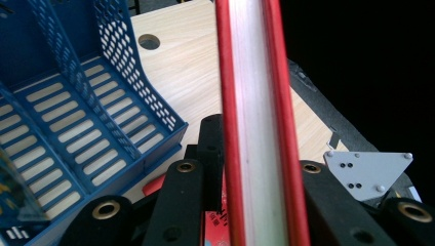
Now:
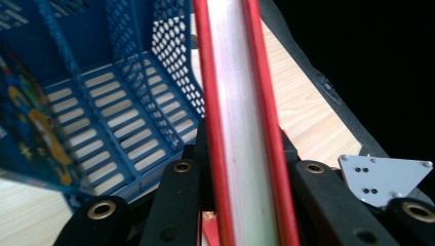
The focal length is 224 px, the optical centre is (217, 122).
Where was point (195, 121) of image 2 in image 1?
[157, 126]
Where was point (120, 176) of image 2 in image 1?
[76, 195]
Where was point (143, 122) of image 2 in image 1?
[99, 133]
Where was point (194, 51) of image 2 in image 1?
[149, 52]
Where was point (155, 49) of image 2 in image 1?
[106, 53]
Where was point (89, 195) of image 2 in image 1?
[38, 221]
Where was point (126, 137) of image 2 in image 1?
[80, 152]
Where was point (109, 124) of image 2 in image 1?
[60, 139]
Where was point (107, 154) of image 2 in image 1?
[59, 172]
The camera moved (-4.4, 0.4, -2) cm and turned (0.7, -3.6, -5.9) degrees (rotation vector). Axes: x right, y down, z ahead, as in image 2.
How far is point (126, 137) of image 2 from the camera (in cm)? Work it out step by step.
Same point in image 1: (80, 152)
Lens distortion: small
Without the rotation = (80, 152) rotated by (-0.7, 3.6, 5.9) degrees = (96, 141)
Shift in x = 96 − 126 = -30 px
Pixels from centre = 96 − 217 = -121 px
Depth = (focal length × move right − pixels from centre × move ahead) ÷ shift = (224 × (-4.4) − (-121) × (-2)) ÷ (-30) = (-985.6 − 242) ÷ (-30) = -1227.6 ÷ (-30) = 40.9 cm
